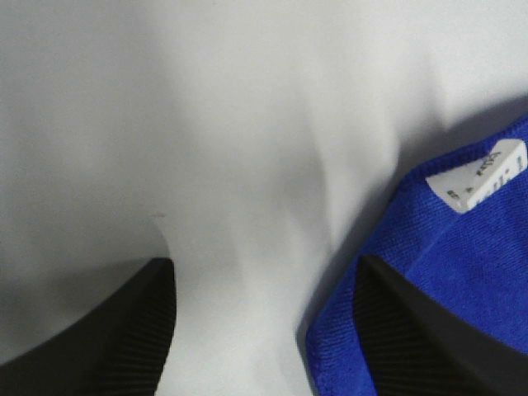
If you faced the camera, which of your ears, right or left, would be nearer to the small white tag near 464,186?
Left
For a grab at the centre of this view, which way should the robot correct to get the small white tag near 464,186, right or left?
Right
